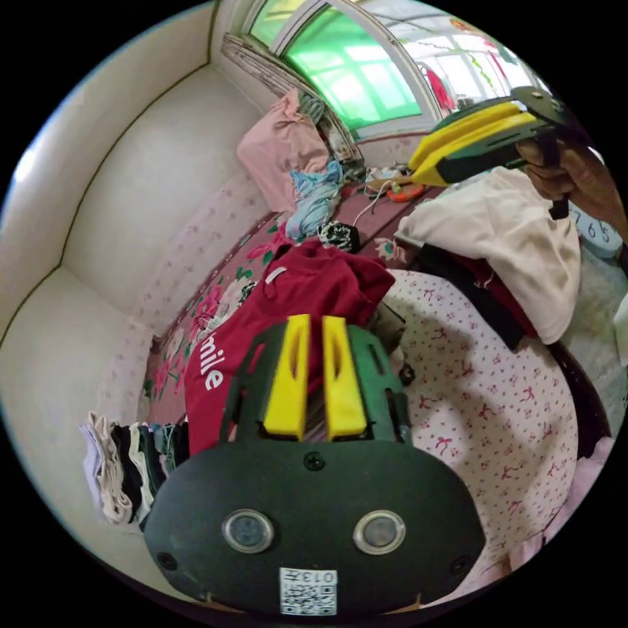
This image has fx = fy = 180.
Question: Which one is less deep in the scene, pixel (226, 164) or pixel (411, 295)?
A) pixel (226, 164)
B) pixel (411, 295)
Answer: B

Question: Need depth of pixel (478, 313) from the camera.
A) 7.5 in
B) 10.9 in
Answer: B

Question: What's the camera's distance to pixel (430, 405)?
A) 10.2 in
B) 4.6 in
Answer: A

